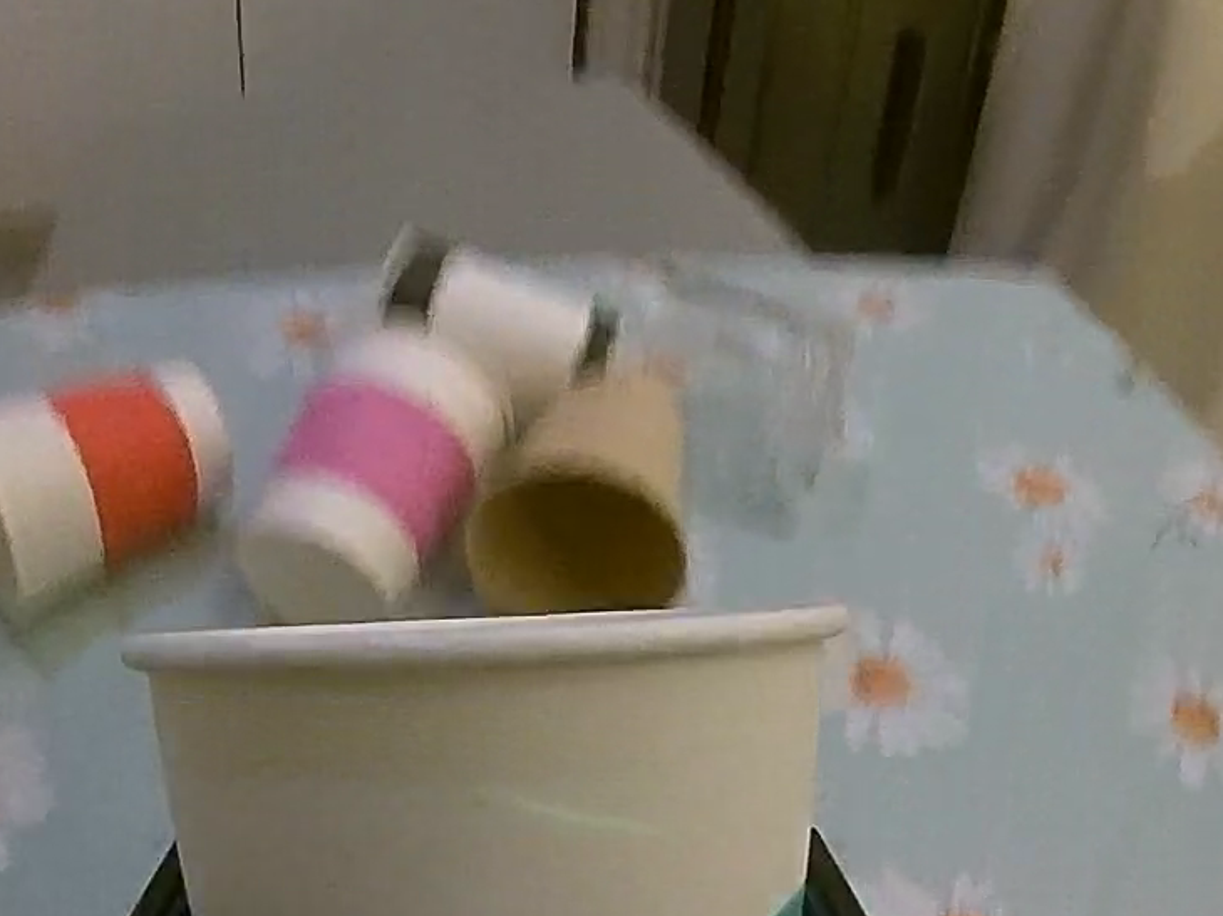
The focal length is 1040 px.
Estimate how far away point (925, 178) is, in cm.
109.5
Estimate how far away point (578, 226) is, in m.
0.685
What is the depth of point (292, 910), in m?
0.079
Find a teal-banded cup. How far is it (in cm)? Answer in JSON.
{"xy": [495, 873], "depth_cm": 7.4}
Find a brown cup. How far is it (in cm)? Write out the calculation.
Position in the image: (578, 524)
Edge pixels: (483, 493), (681, 488)
Span in pixels = √((681 - 483)² + (493 - 488)²) = 198 px
Physical span ≈ 6.1 cm
Depth = focal length · physical span / span in pixels = 1040 · 6.1 / 198 = 32.0 cm
